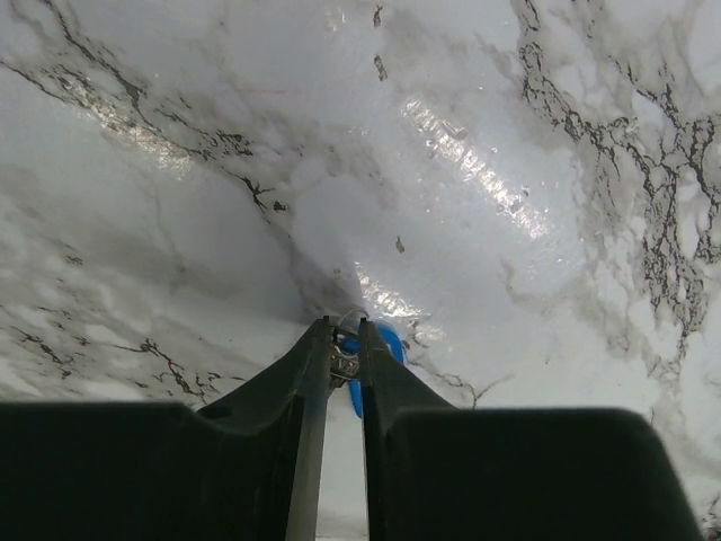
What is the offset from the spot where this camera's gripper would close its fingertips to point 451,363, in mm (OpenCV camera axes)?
(41, 16, 27)

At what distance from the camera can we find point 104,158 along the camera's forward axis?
0.377ft

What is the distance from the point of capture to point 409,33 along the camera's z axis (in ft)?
0.375

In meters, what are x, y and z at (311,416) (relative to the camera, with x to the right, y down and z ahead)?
(-0.011, 0.030, 0.094)

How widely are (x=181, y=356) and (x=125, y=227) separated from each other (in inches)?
1.92

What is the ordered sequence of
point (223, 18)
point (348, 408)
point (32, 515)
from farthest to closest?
point (348, 408) > point (223, 18) > point (32, 515)

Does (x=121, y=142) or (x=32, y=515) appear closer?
(x=32, y=515)

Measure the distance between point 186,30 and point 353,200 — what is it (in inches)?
2.39

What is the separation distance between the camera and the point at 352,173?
130 mm

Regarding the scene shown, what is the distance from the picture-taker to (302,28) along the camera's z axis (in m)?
0.109

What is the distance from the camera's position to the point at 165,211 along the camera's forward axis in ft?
0.410

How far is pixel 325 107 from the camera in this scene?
0.120 metres

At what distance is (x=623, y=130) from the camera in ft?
0.460

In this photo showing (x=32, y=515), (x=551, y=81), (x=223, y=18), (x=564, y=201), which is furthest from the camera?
(x=564, y=201)

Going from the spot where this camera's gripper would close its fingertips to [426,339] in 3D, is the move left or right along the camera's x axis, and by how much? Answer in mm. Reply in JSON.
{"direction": "right", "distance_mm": 30}

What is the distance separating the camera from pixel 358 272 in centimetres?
14.7

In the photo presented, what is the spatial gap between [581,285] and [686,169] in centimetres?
5.3

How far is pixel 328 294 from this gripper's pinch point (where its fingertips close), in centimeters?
1.4

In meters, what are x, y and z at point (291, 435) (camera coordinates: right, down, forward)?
(-0.012, 0.026, 0.070)

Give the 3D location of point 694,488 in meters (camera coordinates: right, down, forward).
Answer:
(0.205, 0.131, 0.270)

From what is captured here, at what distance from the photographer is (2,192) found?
0.114m

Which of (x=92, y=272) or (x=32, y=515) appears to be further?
(x=92, y=272)

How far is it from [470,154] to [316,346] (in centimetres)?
7.4

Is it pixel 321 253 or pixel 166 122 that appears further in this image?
pixel 321 253

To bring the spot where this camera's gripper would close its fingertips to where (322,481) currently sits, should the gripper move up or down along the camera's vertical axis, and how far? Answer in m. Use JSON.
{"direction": "down", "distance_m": 0.074}

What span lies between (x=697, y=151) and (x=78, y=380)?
22.5 cm

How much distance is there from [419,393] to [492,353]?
4.03 inches
